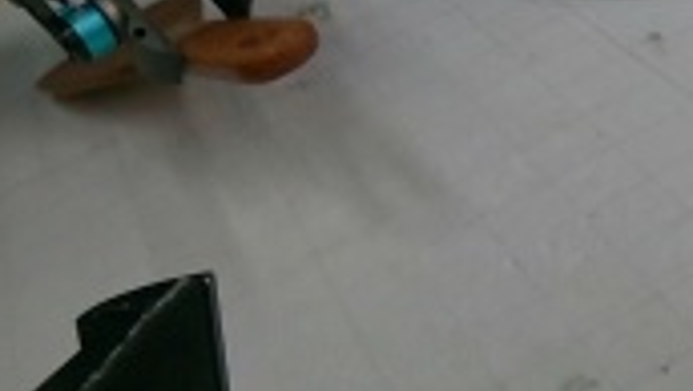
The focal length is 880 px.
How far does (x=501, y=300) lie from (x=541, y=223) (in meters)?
0.030

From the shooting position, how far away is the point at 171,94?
381 millimetres

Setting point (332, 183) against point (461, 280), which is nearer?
point (461, 280)

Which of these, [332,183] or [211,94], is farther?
[211,94]

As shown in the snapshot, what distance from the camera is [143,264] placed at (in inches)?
11.87

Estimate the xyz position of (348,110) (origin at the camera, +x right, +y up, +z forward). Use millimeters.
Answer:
(2, 30, 326)

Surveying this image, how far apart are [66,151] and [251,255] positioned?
0.418ft

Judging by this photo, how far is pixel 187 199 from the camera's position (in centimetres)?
32.1

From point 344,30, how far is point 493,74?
8.3 centimetres

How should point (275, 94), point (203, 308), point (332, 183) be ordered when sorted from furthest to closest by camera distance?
point (275, 94) > point (332, 183) > point (203, 308)

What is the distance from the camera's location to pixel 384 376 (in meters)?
0.227

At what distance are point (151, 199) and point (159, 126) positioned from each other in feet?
0.148

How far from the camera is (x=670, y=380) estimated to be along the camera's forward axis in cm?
19.2

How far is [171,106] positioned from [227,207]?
82 mm

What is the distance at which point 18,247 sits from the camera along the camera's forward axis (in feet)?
1.099

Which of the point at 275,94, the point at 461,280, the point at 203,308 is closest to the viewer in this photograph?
the point at 203,308

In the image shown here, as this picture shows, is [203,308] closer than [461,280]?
Yes

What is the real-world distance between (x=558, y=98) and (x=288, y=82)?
115 mm

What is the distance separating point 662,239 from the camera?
0.225 m

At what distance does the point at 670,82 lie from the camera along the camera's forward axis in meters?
0.274

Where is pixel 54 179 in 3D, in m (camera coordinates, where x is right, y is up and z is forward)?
(-0.108, 0.005, 0.362)

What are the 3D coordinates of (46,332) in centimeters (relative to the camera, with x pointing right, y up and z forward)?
(-9.1, -4.4, 29.2)

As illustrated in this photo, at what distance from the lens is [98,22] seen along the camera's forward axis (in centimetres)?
28.6
